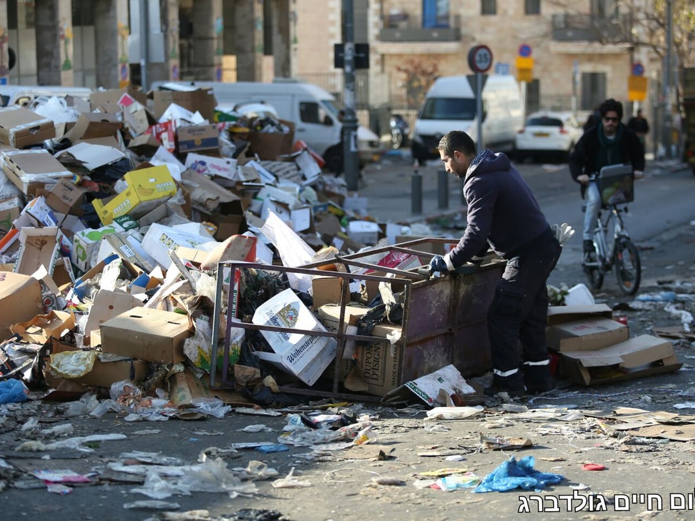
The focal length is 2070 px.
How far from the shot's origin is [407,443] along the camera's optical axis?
10.6 meters

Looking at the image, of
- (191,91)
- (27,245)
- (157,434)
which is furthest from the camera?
(191,91)

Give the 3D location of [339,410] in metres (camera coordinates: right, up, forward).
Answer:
(-0.04, -0.86, 11.87)

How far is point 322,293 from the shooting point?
13.2m

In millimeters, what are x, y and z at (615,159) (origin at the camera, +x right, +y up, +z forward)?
(2582, 968, 19948)

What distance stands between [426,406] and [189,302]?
1686 millimetres

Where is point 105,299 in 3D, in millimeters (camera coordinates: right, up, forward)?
(-1600, -256, 13696)

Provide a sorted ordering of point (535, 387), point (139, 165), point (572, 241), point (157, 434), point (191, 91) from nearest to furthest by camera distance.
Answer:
point (157, 434) < point (535, 387) < point (139, 165) < point (191, 91) < point (572, 241)

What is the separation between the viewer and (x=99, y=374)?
12410mm

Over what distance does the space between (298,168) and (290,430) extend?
15.2 m

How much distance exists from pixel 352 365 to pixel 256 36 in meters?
54.9

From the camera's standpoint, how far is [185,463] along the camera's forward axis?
385 inches

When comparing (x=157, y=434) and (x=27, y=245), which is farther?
(x=27, y=245)

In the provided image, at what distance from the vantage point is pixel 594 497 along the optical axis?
8.81m

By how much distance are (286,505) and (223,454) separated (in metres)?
1.52

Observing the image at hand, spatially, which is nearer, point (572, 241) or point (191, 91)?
point (191, 91)

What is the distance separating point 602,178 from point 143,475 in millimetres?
11128

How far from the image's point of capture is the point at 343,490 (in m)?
9.11

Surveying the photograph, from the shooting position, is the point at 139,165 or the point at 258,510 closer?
the point at 258,510

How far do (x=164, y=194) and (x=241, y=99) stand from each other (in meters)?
28.9

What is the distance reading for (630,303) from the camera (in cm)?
1931

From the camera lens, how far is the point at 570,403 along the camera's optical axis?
1258cm

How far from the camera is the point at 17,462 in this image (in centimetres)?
946
